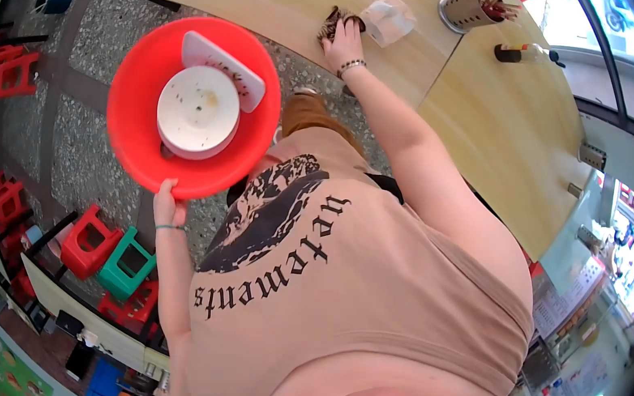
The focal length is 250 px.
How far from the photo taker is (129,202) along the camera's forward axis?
4.514 ft

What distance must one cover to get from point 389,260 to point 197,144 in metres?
0.446

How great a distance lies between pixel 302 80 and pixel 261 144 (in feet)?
2.937

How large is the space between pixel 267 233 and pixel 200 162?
340mm

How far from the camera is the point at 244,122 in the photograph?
0.515 metres

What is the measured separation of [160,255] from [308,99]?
0.609 m

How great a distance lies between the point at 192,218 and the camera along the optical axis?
56.73 inches

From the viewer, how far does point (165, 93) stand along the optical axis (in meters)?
0.409

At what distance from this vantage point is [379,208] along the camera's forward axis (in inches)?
9.20

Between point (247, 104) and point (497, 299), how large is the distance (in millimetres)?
538

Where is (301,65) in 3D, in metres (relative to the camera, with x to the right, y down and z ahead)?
(-0.072, -0.680, 1.146)

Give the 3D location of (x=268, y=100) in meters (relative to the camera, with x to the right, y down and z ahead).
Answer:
(-0.087, -0.180, 0.429)

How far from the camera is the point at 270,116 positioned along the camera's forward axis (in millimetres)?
430

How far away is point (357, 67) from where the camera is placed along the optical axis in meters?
0.420

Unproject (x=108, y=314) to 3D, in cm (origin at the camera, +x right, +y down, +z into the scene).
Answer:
(-205.5, 118.1, 162.0)

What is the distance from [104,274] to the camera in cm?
114.7

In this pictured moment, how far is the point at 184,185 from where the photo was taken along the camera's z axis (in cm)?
43.3

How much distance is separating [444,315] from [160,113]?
1.821 ft
